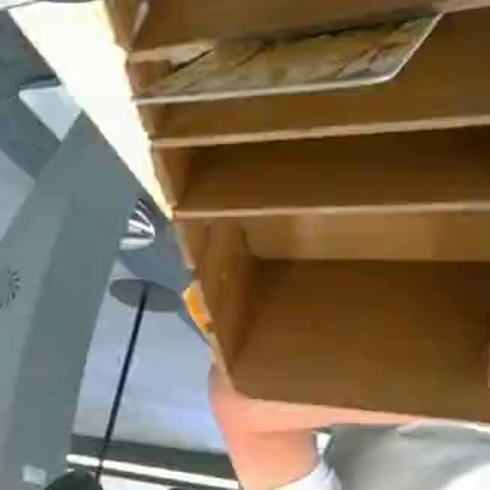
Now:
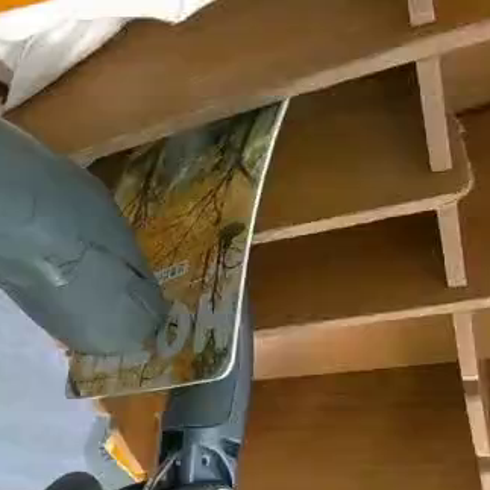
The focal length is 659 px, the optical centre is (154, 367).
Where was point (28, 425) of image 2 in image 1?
out of view
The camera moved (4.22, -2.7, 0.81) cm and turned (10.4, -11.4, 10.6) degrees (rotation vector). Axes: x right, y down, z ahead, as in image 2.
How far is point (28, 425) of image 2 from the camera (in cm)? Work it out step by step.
Match in image 1: out of view, so can't triangulate
Estimated depth ≈ 317.2 cm
